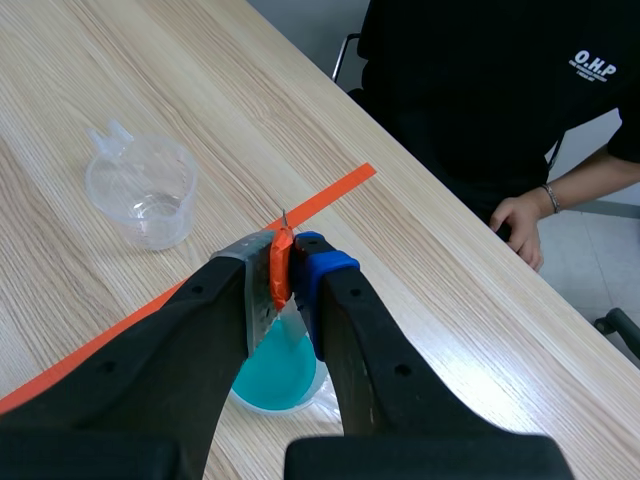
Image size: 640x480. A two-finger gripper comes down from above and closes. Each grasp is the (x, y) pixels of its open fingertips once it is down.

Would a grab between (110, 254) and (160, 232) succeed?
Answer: No

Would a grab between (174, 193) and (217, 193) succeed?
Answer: Yes

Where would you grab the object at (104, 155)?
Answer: [[144, 255], [145, 212]]

